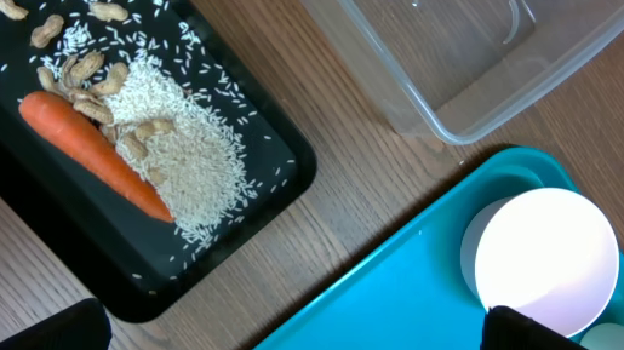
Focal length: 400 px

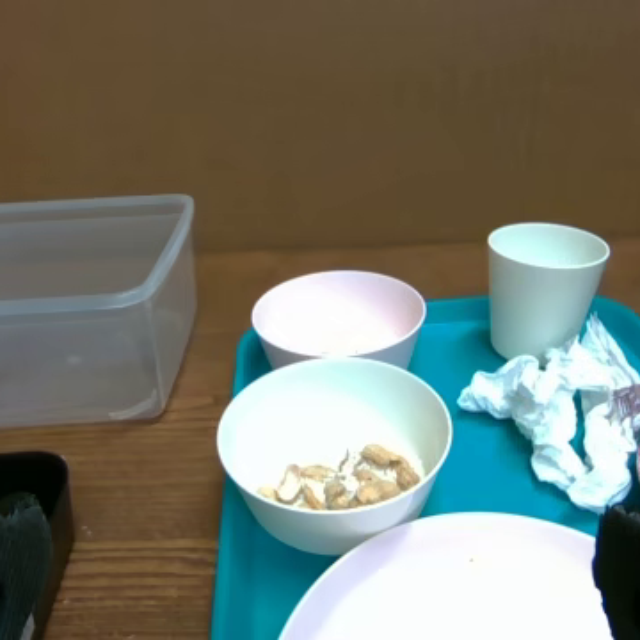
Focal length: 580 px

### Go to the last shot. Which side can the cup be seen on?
Right

